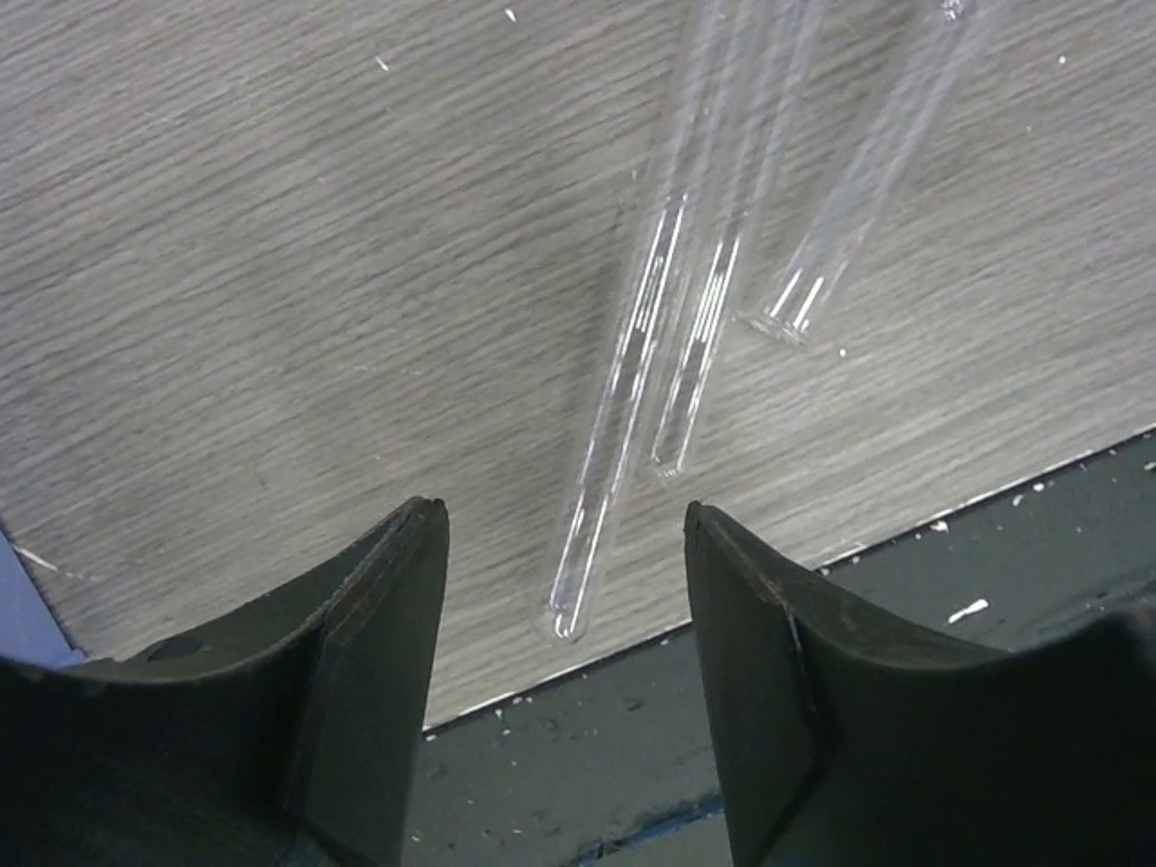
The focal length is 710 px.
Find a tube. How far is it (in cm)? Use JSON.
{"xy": [949, 31], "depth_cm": 18.2}
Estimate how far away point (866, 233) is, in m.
0.191
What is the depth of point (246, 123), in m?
0.180
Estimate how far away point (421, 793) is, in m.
0.220
